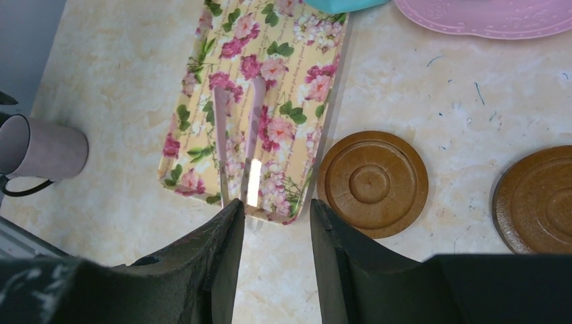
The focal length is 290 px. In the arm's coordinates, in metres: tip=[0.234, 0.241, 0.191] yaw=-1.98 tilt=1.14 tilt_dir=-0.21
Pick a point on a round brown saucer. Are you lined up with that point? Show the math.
Round brown saucer: pixel (372, 178)
Going straight down, the gripper lands at: (345, 219)
Gap right in the picture ~ 0.032 m
Gap up in the picture ~ 0.040 m
Picture right, in the arm's axes = (cos(yaw), sin(yaw)) = (cos(-1.98), sin(-1.98)) = (-0.398, -0.917)
Picture up, in the arm's axes = (-sin(yaw), cos(yaw)) = (0.917, -0.398)
Move = gap right * picture right + gap up * picture up = 0.032 * (-0.398, -0.917) + 0.040 * (0.917, -0.398) = (0.024, -0.045) m
New position = tip + move = (0.234, 0.241) + (0.024, -0.045) = (0.258, 0.196) m
Distance to move = sqrt(0.024**2 + (-0.045)**2) = 0.051 m
Lined up (within 0.02 m)? 0.051 >= 0.02, so no
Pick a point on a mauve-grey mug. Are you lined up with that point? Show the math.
Mauve-grey mug: pixel (44, 148)
Going straight down, the gripper lands at: (345, 219)
Gap right in the picture ~ -0.412 m
Gap up in the picture ~ 0.101 m
Picture right, in the arm's axes = (cos(yaw), sin(yaw)) = (cos(-1.98), sin(-1.98)) = (-0.398, -0.917)
Picture up, in the arm's axes = (-sin(yaw), cos(yaw)) = (0.917, -0.398)
Move = gap right * picture right + gap up * picture up = -0.412 * (-0.398, -0.917) + 0.101 * (0.917, -0.398) = (0.257, 0.338) m
New position = tip + move = (0.234, 0.241) + (0.257, 0.338) = (0.491, 0.579) m
Distance to move = sqrt(0.257**2 + 0.338**2) = 0.425 m
Lined up (within 0.02 m)? 0.425 >= 0.02, so no
